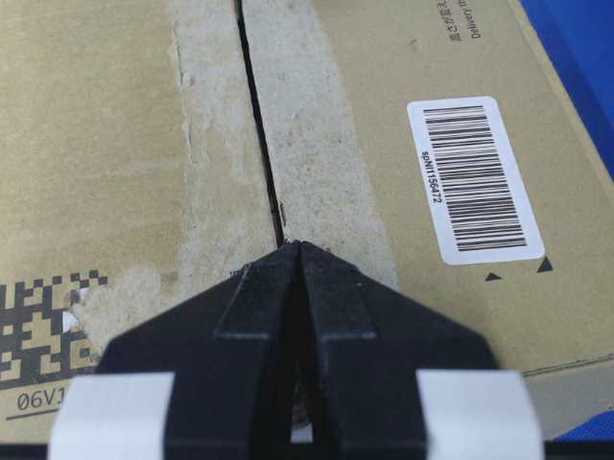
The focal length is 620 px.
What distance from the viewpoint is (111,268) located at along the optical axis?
162 millimetres

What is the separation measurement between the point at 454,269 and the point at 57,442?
109 mm

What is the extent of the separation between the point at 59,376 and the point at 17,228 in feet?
0.147

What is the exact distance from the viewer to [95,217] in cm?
17.0

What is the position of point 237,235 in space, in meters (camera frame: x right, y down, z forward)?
(-0.018, -0.001, 0.166)

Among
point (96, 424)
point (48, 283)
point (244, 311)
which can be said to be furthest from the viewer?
point (48, 283)

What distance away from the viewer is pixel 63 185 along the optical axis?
175 millimetres

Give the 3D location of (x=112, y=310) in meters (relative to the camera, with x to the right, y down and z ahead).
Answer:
(-0.048, 0.018, 0.156)

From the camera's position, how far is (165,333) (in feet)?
0.330

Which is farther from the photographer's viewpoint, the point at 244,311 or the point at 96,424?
the point at 244,311

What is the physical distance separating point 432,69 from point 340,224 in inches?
2.50

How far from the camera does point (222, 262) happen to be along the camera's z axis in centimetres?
16.2

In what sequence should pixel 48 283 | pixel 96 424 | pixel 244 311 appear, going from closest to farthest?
pixel 96 424, pixel 244 311, pixel 48 283

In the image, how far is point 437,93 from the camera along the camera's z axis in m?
0.189

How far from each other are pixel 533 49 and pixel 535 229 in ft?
0.220

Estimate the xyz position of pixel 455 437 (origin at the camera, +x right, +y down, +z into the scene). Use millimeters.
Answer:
(19, 25, 79)

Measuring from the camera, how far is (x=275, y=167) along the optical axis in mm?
176

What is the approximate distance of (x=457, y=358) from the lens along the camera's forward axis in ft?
0.286

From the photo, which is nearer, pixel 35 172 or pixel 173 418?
pixel 173 418

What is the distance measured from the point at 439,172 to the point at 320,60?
0.055 meters

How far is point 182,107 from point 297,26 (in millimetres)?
49

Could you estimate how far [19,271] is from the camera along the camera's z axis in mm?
162

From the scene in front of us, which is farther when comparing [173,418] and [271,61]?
[271,61]
